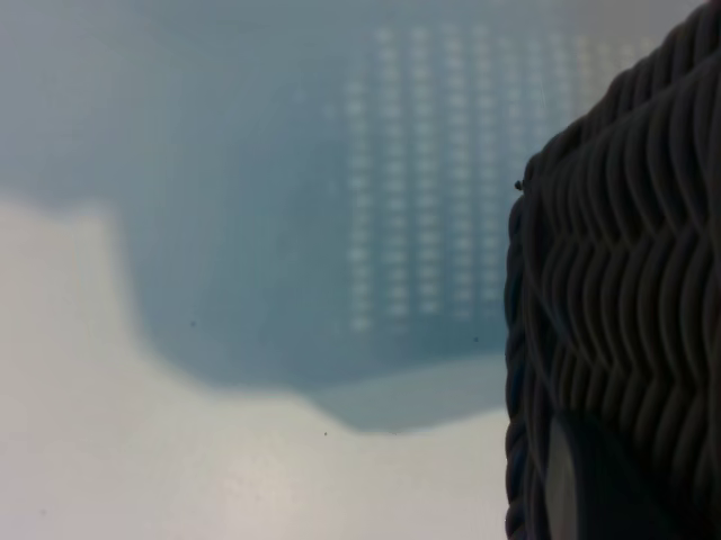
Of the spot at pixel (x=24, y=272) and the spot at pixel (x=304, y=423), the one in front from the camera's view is the spot at pixel (x=24, y=272).
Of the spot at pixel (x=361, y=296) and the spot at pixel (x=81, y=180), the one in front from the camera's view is the spot at pixel (x=81, y=180).
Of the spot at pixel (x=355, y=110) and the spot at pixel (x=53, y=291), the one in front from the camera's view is the spot at pixel (x=53, y=291).
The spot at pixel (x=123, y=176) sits 18.5cm from the camera.
